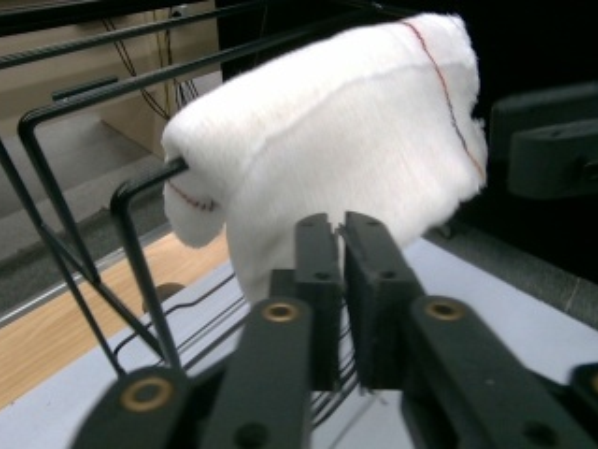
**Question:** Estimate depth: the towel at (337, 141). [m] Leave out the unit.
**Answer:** 0.139

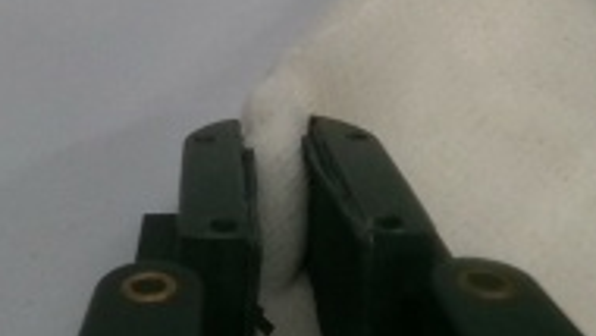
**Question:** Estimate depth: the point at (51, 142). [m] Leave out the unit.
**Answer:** 0.115

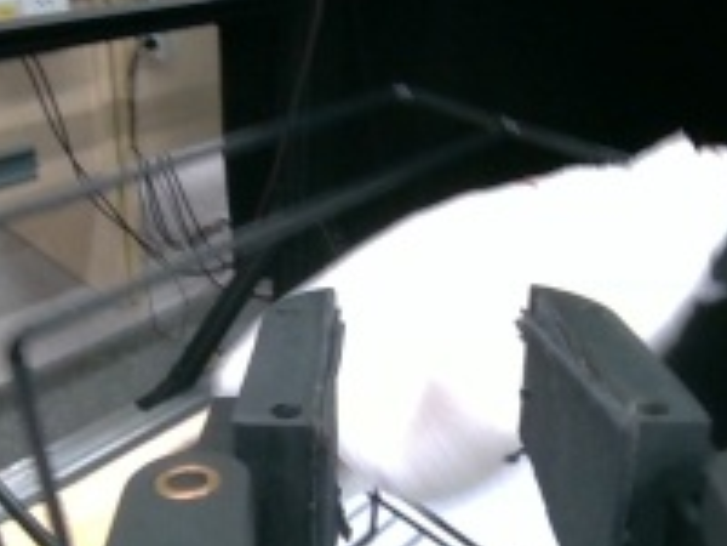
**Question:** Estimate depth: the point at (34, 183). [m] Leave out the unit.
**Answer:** 1.444

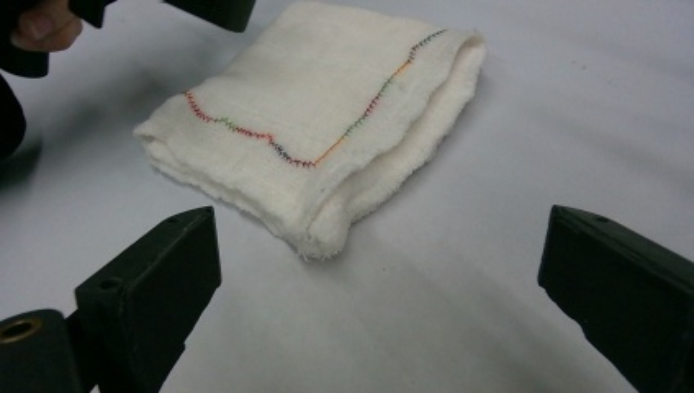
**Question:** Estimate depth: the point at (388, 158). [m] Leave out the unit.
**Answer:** 0.162

